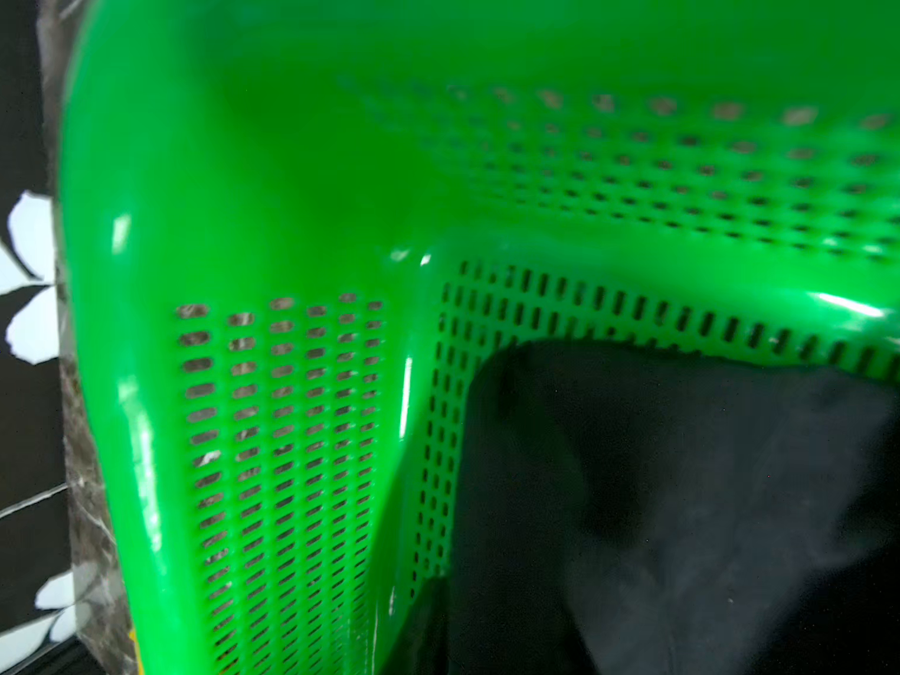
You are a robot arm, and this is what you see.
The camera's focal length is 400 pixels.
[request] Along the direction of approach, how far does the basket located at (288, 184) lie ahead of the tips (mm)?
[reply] 45 millimeters
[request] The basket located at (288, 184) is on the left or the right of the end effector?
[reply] left
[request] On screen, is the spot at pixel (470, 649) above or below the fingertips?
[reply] below
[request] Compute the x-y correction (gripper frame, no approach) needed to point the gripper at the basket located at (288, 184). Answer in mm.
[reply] left 50 millimeters, up 80 millimeters
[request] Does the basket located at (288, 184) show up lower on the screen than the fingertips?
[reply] no
